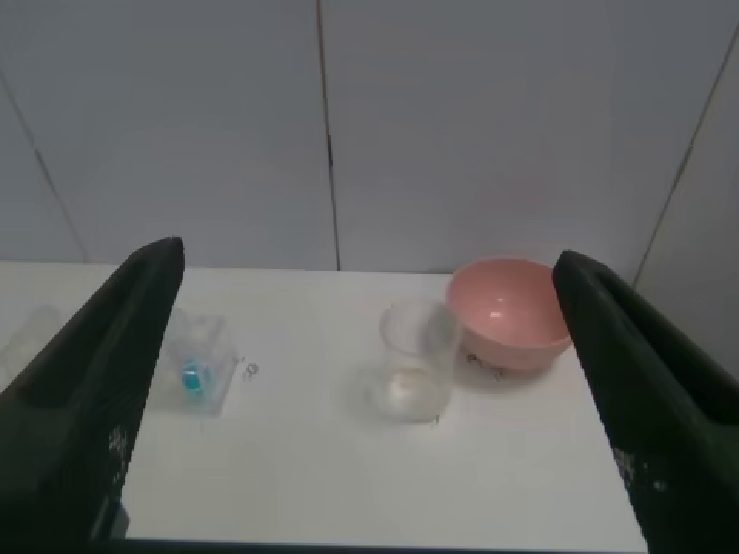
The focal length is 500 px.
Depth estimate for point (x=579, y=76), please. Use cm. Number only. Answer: 53.4
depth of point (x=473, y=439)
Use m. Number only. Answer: 0.501
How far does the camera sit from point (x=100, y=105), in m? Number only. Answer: 0.579
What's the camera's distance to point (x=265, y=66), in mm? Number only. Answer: 541
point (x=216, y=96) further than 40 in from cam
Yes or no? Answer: No.
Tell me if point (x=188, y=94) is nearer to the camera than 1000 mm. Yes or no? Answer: Yes.
